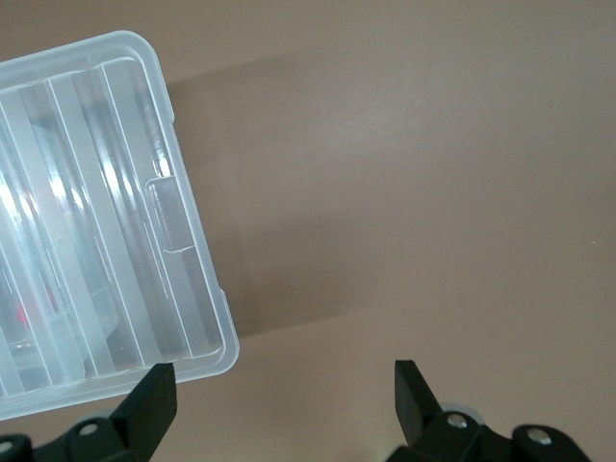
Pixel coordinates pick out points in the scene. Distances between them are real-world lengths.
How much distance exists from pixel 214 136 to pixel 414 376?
0.521 m

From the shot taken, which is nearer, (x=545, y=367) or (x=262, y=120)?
(x=262, y=120)

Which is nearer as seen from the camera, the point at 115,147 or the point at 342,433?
the point at 115,147

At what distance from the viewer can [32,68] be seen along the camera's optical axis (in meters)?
0.420

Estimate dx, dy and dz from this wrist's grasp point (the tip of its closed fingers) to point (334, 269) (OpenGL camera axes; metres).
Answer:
(0.049, -0.001, -0.439)

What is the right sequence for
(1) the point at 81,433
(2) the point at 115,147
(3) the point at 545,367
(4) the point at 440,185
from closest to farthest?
(1) the point at 81,433 → (2) the point at 115,147 → (4) the point at 440,185 → (3) the point at 545,367

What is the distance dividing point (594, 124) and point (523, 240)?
7.81 inches

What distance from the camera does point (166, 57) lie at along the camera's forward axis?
55.8cm

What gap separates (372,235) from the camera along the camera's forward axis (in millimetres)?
591

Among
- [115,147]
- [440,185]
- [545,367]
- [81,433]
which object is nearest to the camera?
[81,433]

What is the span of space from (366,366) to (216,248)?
0.317 metres

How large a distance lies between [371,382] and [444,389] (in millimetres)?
125

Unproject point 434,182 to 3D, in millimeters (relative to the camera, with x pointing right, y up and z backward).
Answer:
(192, 78, -575)

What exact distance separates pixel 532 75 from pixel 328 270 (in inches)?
16.68

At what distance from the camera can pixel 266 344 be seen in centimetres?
62.5

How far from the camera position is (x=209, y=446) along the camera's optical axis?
0.657 metres

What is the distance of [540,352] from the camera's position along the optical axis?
24.15 inches

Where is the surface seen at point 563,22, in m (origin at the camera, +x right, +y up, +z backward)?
(0.365, 0.303, -0.533)

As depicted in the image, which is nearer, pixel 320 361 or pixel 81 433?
pixel 81 433

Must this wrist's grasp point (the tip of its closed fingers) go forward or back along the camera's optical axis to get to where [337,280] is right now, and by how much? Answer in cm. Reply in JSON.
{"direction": "forward", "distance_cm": 44.1}

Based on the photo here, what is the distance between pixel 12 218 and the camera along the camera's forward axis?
1.715 ft

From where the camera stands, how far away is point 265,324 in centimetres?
62.0

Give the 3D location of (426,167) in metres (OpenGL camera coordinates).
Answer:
(0.179, 0.099, -0.572)

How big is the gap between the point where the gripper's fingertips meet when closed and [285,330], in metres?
0.469

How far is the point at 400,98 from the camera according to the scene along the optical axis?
0.557 m

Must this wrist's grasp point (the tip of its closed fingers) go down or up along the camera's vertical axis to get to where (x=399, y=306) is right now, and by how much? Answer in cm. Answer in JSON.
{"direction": "down", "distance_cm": 6.1}

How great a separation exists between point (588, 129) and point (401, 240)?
323mm
